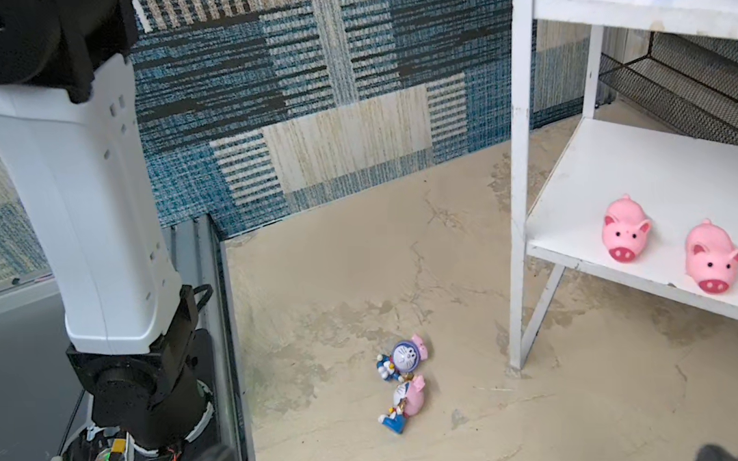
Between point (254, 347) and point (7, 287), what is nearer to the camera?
point (254, 347)

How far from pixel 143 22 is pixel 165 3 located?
0.110 ft

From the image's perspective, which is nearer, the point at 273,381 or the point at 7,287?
the point at 273,381

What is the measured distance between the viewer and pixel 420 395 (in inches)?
17.12

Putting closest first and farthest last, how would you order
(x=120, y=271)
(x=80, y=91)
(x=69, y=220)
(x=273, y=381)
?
(x=80, y=91) → (x=69, y=220) → (x=120, y=271) → (x=273, y=381)

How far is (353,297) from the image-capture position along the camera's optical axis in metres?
0.57

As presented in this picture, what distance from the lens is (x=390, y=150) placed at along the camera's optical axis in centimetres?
78.0

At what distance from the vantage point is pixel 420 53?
2.296 ft

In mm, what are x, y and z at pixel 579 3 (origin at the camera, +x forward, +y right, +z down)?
(220, 110, -111)

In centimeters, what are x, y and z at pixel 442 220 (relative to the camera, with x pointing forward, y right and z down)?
(63.5, 10.6, -1.3)

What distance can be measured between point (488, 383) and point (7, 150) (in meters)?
0.39

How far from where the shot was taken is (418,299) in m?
0.55

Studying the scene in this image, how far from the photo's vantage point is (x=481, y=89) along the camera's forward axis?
76.6 centimetres

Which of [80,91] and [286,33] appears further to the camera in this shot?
[286,33]

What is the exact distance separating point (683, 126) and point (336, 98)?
550 millimetres

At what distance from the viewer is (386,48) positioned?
0.68 metres

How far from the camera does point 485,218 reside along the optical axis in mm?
620

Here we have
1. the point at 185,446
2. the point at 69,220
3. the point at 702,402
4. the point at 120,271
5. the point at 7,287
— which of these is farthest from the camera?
the point at 7,287

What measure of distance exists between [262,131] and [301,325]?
28.7 centimetres

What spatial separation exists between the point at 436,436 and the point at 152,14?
53.9 centimetres

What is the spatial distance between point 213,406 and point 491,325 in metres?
0.29

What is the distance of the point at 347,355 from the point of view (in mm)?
512

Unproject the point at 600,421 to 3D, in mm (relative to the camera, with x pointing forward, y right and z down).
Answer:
(392, 212, 164)
